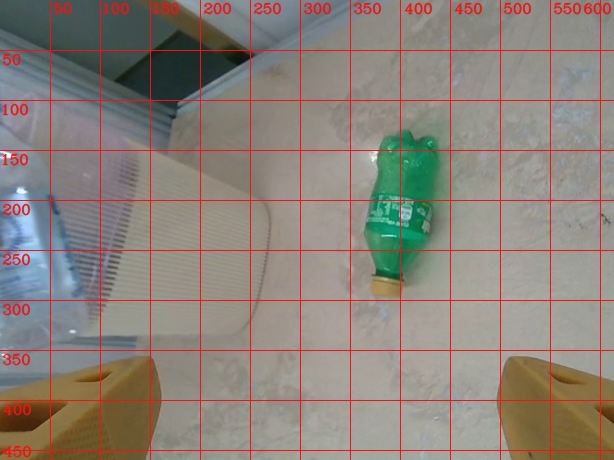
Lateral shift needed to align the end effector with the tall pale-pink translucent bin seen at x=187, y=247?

left 16.7cm

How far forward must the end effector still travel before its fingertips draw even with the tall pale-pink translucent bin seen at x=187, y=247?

about 36.3cm

